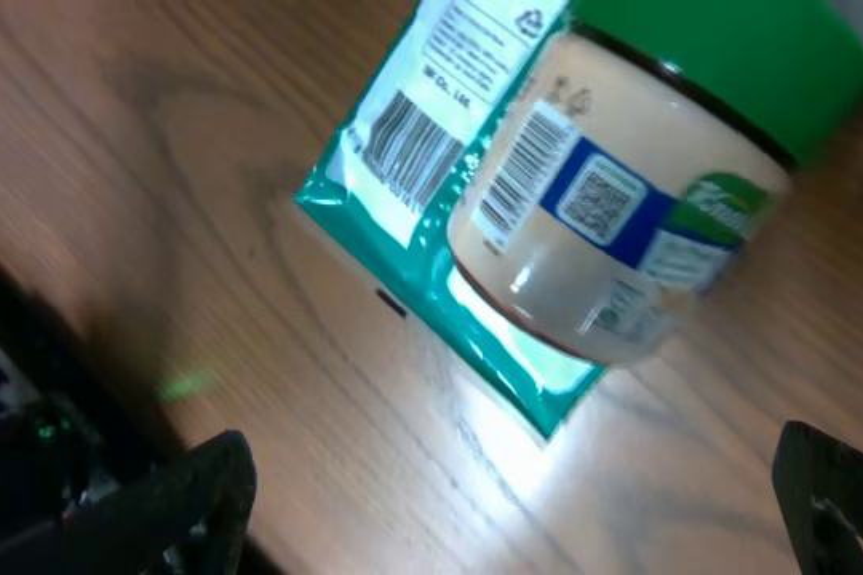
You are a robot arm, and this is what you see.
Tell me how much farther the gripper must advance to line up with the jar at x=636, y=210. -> approximately 0.029 m
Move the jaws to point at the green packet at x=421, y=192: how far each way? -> left by 0.030 m, then up by 0.024 m
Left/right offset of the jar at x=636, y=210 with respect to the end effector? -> right by 0.027 m
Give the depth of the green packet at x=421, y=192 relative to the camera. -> approximately 0.186 m
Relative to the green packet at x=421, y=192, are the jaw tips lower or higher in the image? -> lower
